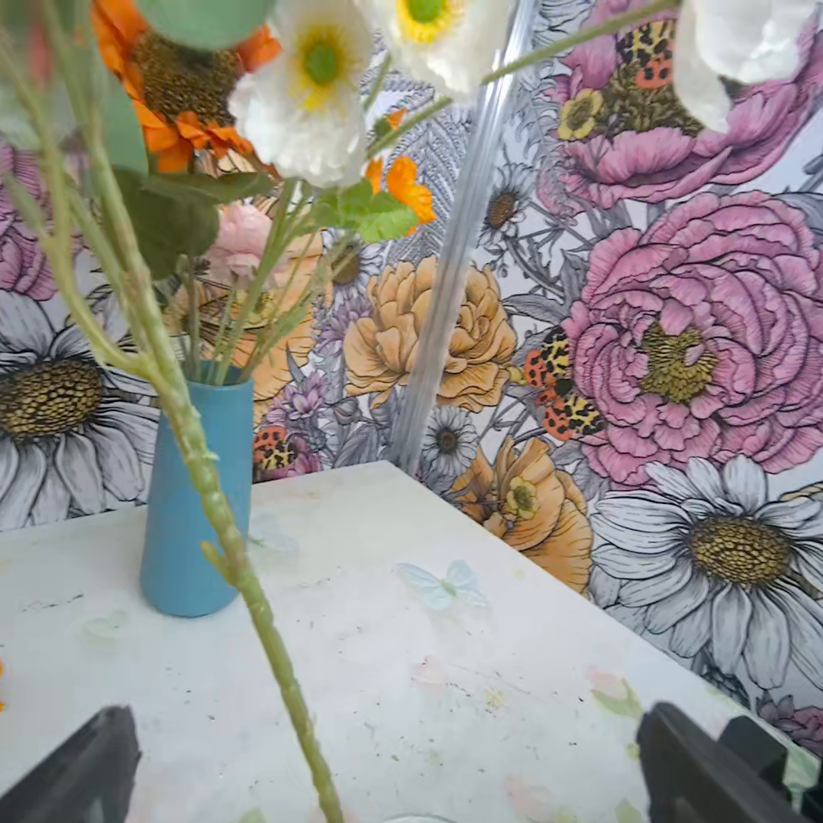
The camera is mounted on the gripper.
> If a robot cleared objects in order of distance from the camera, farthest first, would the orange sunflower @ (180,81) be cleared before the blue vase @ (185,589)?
No
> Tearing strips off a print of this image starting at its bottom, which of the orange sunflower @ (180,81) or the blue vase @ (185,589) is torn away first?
The blue vase
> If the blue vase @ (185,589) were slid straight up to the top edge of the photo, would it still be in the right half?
No
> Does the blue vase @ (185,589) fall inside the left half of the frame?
Yes
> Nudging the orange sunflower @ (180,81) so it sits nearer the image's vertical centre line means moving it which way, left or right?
Right
